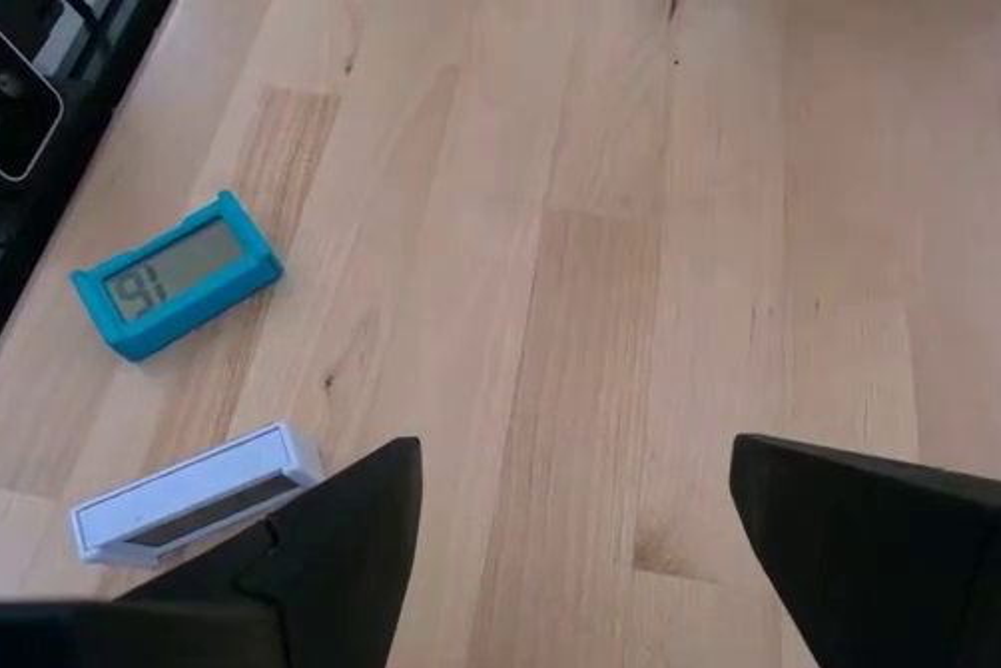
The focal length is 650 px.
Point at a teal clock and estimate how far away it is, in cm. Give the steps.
Position in the image: (160, 288)
Endpoints: (94, 323), (258, 233)
Size in pixels = sqrt((258 - 94)^2 + (323 - 233)^2) = 187 px
Physical size: about 6.2 cm
Distance = focal length * physical size / size in pixels = 650 * 6.2 / 187 = 21.6 cm
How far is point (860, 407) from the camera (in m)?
0.227
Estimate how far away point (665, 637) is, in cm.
19.8
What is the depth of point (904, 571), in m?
0.067
